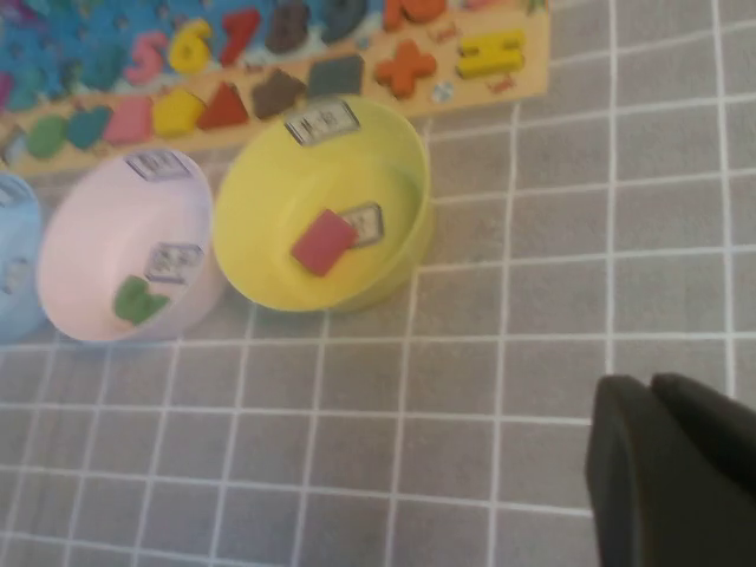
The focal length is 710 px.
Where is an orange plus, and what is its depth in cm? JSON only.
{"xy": [397, 73], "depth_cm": 40.4}
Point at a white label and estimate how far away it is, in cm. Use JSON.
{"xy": [332, 118], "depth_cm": 38.3}
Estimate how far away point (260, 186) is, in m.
0.399
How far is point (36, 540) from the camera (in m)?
0.418
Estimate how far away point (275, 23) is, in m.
0.463
